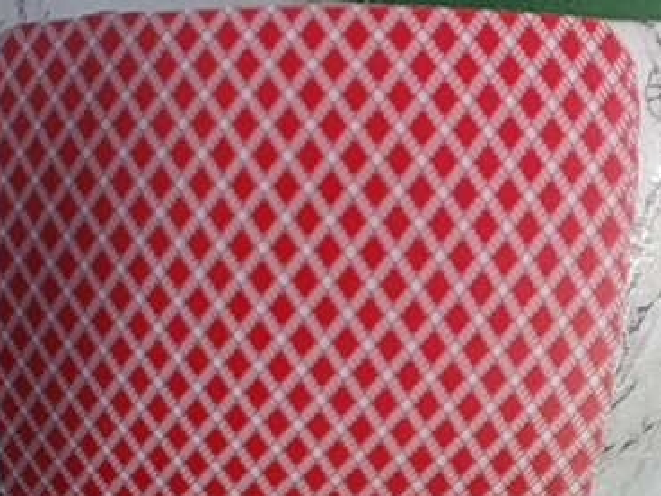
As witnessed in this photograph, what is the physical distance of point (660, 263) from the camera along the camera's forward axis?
0.114 m

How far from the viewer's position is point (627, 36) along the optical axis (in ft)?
0.341

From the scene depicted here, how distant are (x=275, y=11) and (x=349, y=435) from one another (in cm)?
3.8

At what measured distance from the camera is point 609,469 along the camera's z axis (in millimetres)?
125

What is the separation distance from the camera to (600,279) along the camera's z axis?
0.051 metres

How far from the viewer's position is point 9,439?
58 millimetres

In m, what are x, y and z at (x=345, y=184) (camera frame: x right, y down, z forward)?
(0.001, -0.005, 0.051)

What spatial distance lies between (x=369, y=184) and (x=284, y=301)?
12mm

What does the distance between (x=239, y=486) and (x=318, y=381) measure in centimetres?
1.3

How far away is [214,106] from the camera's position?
52 mm

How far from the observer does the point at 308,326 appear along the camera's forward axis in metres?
0.053

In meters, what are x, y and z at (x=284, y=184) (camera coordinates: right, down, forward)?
(-0.004, -0.005, 0.052)

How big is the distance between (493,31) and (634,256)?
83 mm

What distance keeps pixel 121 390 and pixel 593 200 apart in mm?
47

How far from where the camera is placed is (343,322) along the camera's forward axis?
2.06 inches

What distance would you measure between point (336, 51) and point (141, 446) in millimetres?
41

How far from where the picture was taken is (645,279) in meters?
0.114

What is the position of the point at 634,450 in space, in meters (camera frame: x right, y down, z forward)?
(0.071, 0.046, 0.123)
